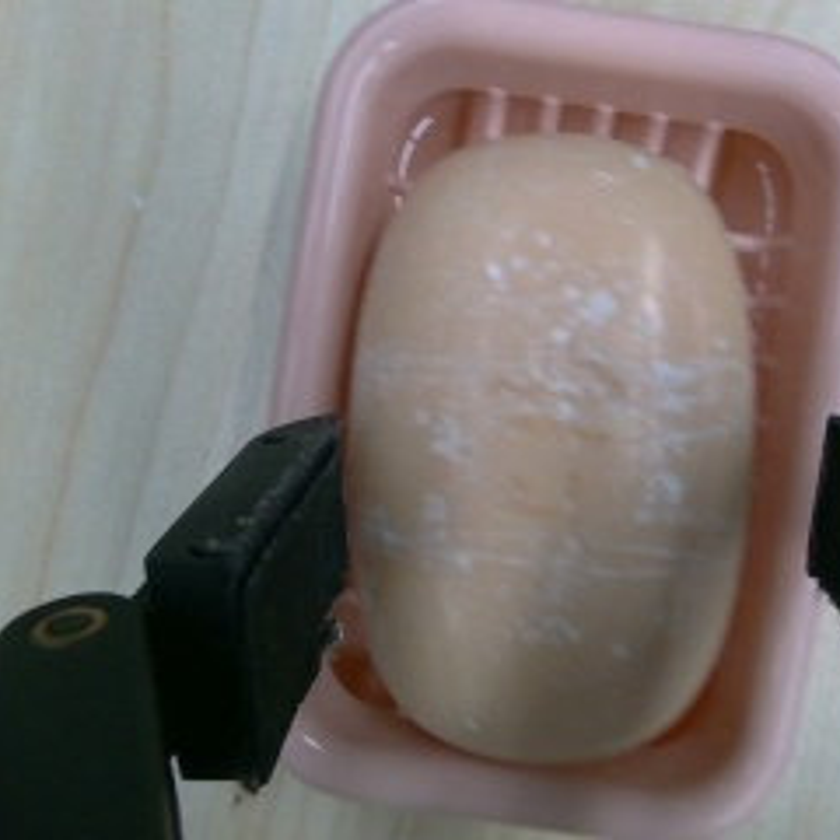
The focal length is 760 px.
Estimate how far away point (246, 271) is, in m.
0.14
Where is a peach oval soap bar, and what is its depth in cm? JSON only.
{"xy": [547, 449], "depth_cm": 9.9}
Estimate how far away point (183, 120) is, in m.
0.14
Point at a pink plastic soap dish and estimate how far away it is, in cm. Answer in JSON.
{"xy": [460, 71], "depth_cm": 11.7}
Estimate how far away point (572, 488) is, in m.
0.10
